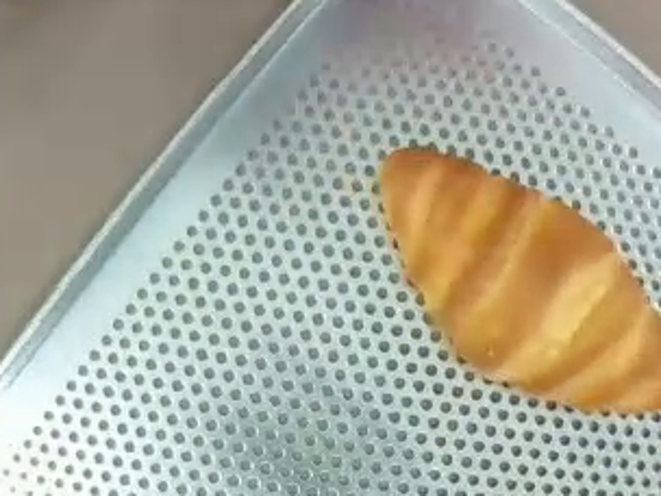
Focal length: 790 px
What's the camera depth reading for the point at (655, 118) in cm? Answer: Close to 33.1 cm.
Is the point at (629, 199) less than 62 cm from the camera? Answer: yes
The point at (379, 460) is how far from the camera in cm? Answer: Maybe 31.1 cm.
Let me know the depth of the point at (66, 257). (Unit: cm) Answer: Estimated at 32.0 cm.
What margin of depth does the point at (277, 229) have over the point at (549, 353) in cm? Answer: 4.6 cm behind.
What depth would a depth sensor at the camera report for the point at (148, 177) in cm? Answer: Somewhere near 31.2 cm.
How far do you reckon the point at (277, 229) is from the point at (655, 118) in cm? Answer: That's roughly 17.5 cm.
